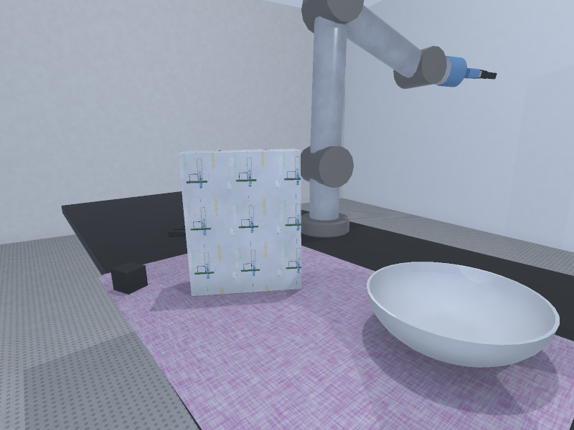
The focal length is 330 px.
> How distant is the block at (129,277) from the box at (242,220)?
The block at (129,277) lies at a distance from the box at (242,220) of about 18.8 centimetres.
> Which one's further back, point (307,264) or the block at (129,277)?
Looking at point (307,264) and the block at (129,277), the one further back is point (307,264).
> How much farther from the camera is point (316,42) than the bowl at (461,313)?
In this image, point (316,42) is behind the bowl at (461,313) by roughly 27.0 centimetres.
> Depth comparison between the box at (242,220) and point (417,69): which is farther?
Of the box at (242,220) and point (417,69), the more remote from the camera is point (417,69).
